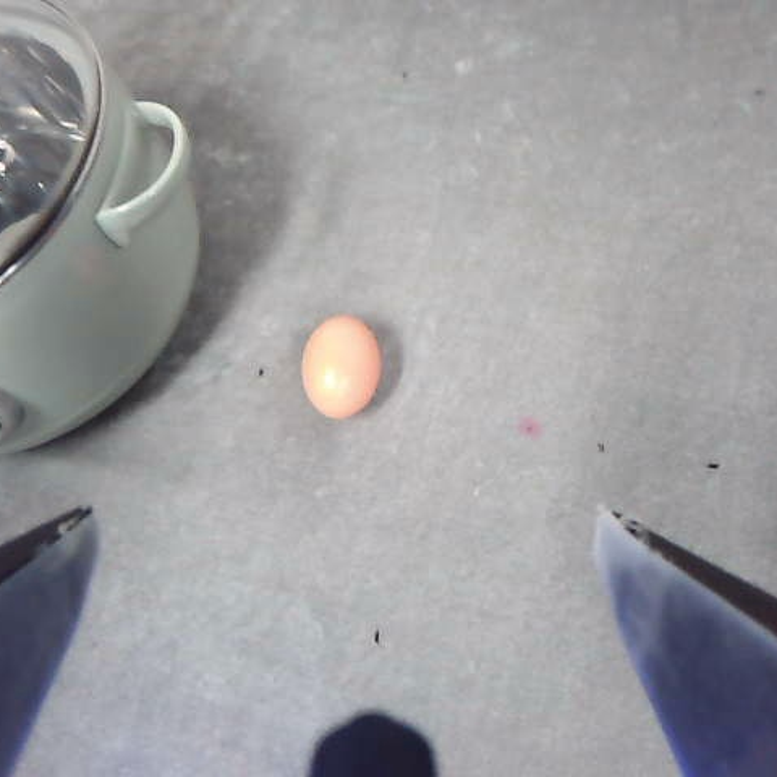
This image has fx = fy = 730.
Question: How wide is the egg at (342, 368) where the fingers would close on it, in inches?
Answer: 1.7 in

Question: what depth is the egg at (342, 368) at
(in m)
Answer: 0.377 m

